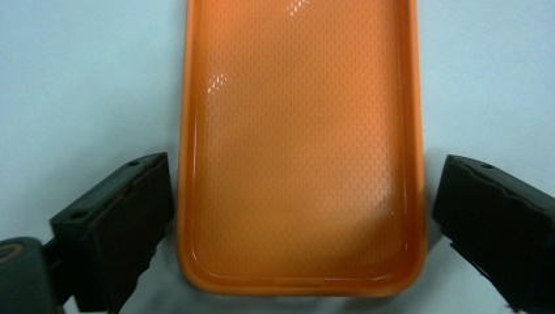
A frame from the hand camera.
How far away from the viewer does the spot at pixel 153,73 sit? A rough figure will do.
10 centimeters
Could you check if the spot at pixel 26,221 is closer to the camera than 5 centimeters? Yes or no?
No
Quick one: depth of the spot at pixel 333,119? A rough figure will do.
10 centimeters
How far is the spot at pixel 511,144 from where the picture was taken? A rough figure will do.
10 centimeters
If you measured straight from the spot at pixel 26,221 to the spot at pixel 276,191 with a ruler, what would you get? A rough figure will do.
8 centimeters
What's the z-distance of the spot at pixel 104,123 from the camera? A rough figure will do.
10 centimeters
